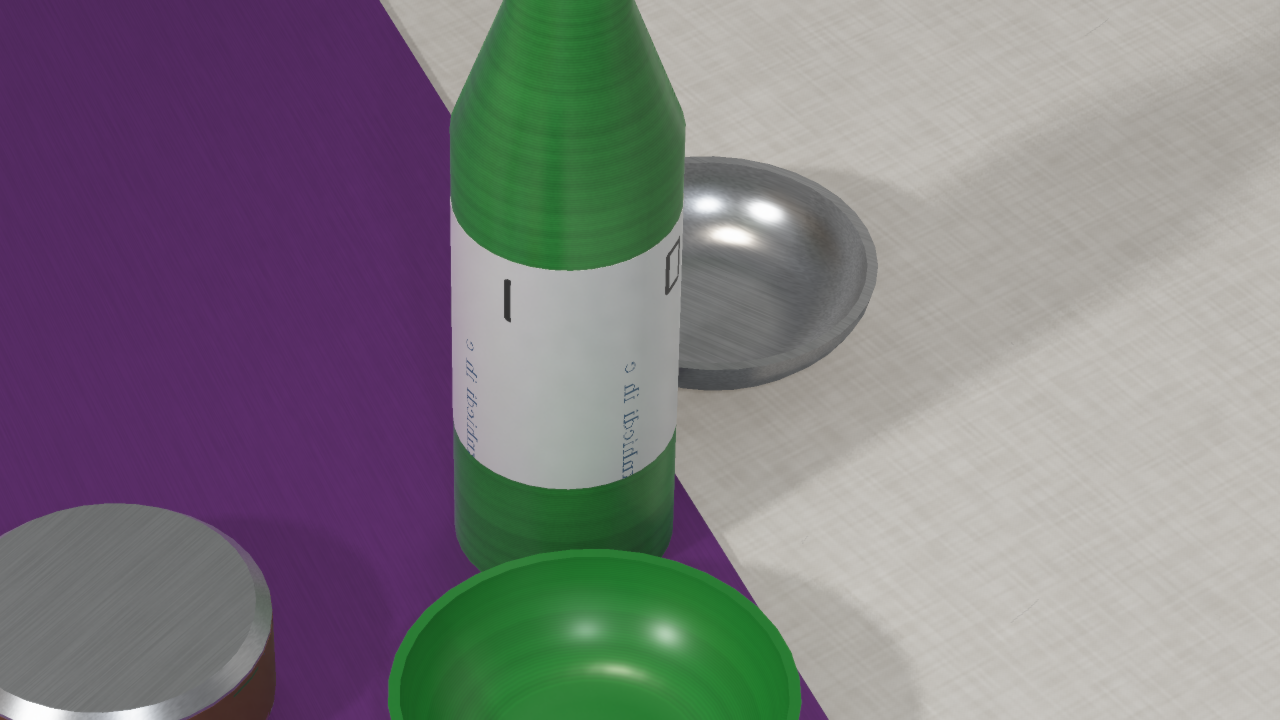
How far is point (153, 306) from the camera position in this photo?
4.254 ft

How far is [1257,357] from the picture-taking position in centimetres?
129.3

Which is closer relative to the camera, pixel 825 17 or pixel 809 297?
pixel 809 297

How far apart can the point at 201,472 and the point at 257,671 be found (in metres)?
0.110

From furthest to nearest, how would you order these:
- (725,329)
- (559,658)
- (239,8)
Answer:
(239,8), (725,329), (559,658)

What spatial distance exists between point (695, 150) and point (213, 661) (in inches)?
11.42

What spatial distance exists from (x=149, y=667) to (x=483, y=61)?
0.575ft

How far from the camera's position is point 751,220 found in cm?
131.4

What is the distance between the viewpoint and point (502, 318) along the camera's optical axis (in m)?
1.150

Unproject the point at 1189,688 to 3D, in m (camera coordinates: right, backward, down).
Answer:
(0.146, -1.192, 0.087)

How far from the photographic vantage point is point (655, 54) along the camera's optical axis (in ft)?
3.695

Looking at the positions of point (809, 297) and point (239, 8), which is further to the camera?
point (239, 8)

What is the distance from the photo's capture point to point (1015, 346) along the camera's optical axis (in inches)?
50.97

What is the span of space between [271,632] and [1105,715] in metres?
0.220

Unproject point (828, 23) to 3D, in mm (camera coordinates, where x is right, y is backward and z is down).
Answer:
(59, -1410, -106)

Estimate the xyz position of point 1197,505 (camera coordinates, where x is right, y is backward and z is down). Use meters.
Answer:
(0.155, -1.245, 0.040)

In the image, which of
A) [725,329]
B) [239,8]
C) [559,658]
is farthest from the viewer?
[239,8]

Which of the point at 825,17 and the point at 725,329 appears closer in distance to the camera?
the point at 725,329

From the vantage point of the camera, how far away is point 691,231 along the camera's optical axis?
51.75 inches

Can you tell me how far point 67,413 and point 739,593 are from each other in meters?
0.212

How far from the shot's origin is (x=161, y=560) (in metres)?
1.167

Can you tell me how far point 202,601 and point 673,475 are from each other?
5.44 inches

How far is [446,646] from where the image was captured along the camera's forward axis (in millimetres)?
1167
